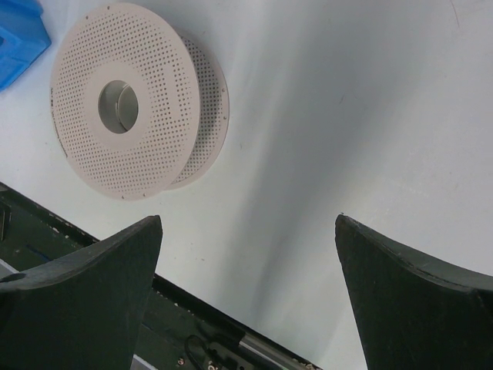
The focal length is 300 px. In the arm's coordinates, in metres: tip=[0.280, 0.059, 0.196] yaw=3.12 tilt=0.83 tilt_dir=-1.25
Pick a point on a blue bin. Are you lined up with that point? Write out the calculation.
Blue bin: at (25, 38)
Where the gripper would land if it went straight down: (310, 183)
Offset right in the picture: about -0.351 m
Offset up in the picture: about 0.178 m
Picture right, in the arm's axes = (cos(yaw), sin(yaw)) = (cos(3.12), sin(3.12)) = (-1.000, 0.022)
Picture up, in the arm's axes = (-sin(yaw), cos(yaw)) = (-0.022, -1.000)
Move = offset right * picture right + offset up * picture up = -0.351 * (-1.000, 0.022) + 0.178 * (-0.022, -1.000) = (0.347, -0.186) m
Target = tip + move = (0.280, 0.059) + (0.347, -0.186) = (0.627, -0.127) m
Length of the move = sqrt(0.347^2 + (-0.186)^2) = 0.394 m
Lined up (within 0.02 m)? 0.394 >= 0.02, so no
